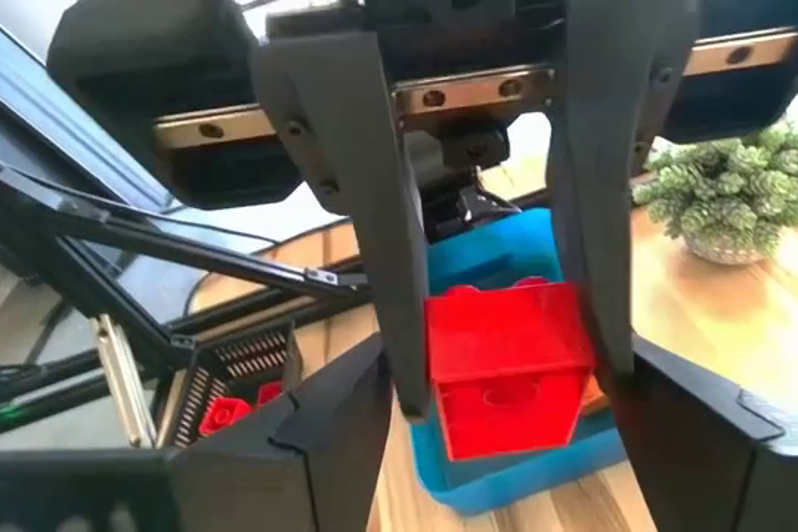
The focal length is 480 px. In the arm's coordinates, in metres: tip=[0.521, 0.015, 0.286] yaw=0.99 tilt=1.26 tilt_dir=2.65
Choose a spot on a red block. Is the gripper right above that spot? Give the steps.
Red block: at (509, 362)
Where the gripper would land: below the image
Gap right in the image ≈ 0.002 m
Gap up in the image ≈ -0.010 m (as if seen from straight overhead; perspective puts the point's pixel above the landing spot)
Image right, in the arm's axes = (cos(yaw), sin(yaw)) = (cos(0.99), sin(0.99)) = (0.549, 0.836)
Image up, in the arm's axes = (-sin(yaw), cos(yaw)) = (-0.836, 0.549)
Move = gap right * image right + gap up * image up = 0.002 * (0.549, 0.836) + (-0.010) * (-0.836, 0.549) = (0.009, -0.004) m
New position = tip + move = (0.521, 0.015) + (0.009, -0.004) = (0.530, 0.011) m
Distance to move = sqrt(0.009^2 + (-0.004)^2) = 0.010 m
Lined up (within 0.02 m)? 0.010 < 0.02, so yes
